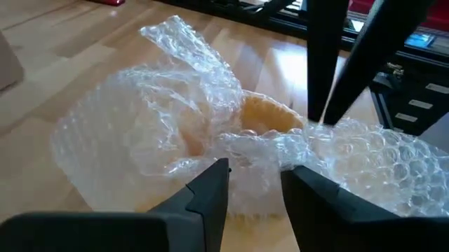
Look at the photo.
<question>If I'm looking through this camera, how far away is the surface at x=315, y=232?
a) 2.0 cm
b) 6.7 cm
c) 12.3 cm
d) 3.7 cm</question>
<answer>b</answer>
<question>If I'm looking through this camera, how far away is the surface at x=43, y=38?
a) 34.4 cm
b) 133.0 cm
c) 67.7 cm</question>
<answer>a</answer>
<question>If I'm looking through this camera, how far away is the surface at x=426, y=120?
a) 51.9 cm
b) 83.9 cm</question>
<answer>a</answer>
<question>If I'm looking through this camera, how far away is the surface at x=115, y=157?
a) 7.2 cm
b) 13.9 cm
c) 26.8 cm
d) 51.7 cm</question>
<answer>b</answer>
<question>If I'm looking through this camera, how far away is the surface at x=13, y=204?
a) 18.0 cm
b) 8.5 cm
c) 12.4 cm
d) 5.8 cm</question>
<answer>a</answer>
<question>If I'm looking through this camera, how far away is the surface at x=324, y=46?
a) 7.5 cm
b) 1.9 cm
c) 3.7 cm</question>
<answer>a</answer>
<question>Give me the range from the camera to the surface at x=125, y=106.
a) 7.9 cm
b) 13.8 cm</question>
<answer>b</answer>
